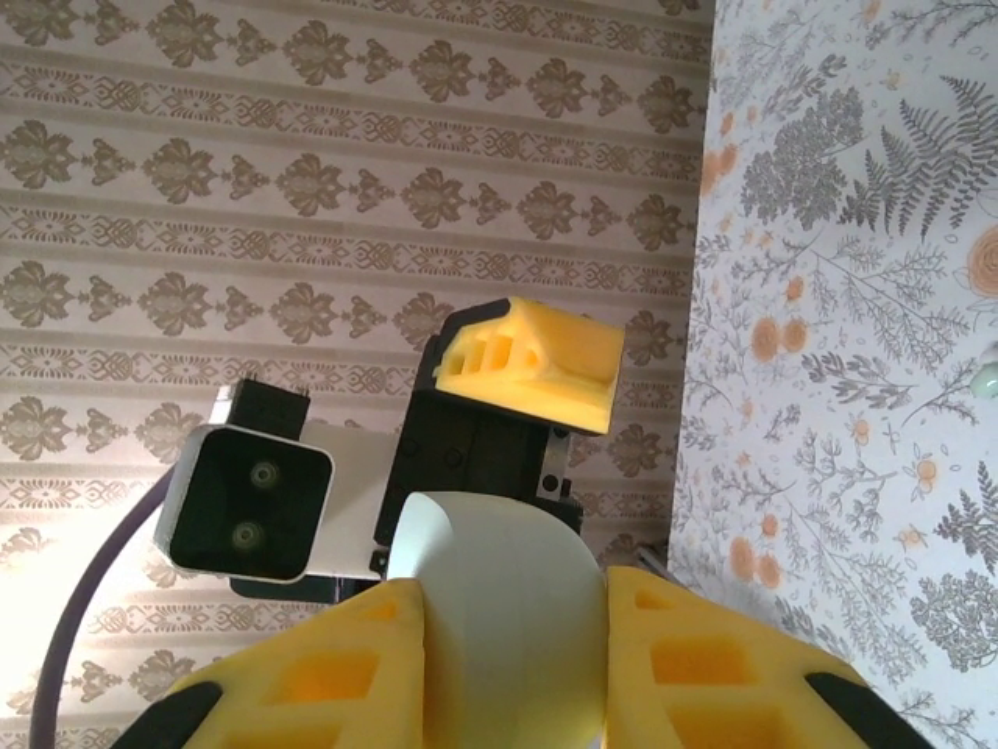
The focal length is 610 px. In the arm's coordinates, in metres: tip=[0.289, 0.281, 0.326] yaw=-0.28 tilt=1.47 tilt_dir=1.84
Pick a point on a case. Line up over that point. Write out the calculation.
Case: pixel (515, 626)
Where the gripper would land: right of the picture
Gap right in the picture ≈ 0.016 m (as if seen from straight overhead; perspective puts the point's pixel left of the landing spot)
Gap up in the picture ≈ -0.006 m
Picture right, in the arm's axes = (cos(yaw), sin(yaw)) = (cos(-0.28), sin(-0.28)) = (0.961, -0.276)
Picture up, in the arm's axes = (-sin(yaw), cos(yaw)) = (0.276, 0.961)
Move = gap right × picture right + gap up × picture up = 0.016 × (0.961, -0.276) + (-0.006) × (0.276, 0.961) = (0.014, -0.010) m
Goal = tip + move = (0.289, 0.281) + (0.014, -0.010) = (0.303, 0.271) m
Length of the move = √(0.014² + (-0.010)²) = 0.017 m
Lined up before the move (within 0.02 m)? 0.017 < 0.02, so yes
